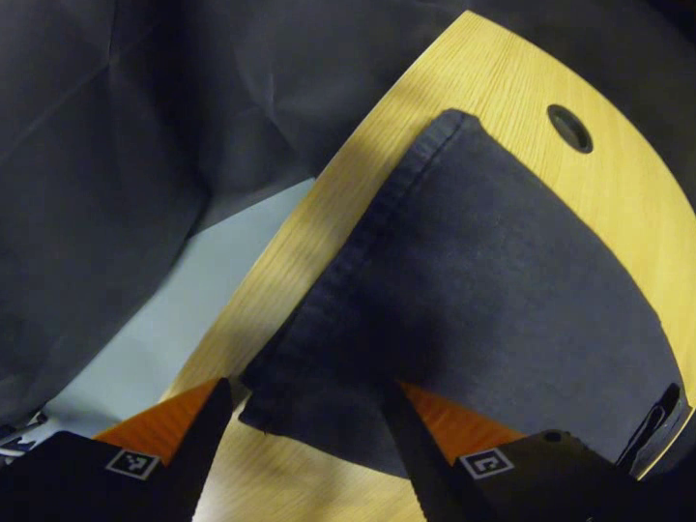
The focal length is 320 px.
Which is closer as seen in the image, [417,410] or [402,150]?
[417,410]

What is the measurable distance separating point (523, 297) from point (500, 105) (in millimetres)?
162

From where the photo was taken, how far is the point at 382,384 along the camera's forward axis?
138 millimetres

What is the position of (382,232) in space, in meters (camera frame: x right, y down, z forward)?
(0.017, -0.016, 0.148)

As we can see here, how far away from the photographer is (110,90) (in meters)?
0.228

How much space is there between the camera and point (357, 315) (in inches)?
5.53

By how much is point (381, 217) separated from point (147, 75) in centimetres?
38.2

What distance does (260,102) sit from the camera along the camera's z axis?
0.510m

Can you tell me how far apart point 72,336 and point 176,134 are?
0.604 metres

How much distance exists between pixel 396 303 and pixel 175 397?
113mm

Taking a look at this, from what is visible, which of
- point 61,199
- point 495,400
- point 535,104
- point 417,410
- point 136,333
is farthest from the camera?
point 136,333

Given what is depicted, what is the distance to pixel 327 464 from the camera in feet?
0.426

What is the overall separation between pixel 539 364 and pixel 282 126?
63.1 centimetres

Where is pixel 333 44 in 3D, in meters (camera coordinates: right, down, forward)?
(-0.007, -0.399, 0.389)

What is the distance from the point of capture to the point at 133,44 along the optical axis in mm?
204

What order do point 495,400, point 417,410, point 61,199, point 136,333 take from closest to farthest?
point 417,410, point 495,400, point 61,199, point 136,333

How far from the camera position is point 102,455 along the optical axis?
5.1 cm

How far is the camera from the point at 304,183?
0.879 meters

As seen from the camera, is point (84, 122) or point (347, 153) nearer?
point (347, 153)

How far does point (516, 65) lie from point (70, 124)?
1.599 ft

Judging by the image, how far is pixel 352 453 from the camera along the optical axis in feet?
0.426

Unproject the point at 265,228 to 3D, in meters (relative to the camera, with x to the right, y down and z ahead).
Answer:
(-0.233, -0.105, 0.849)
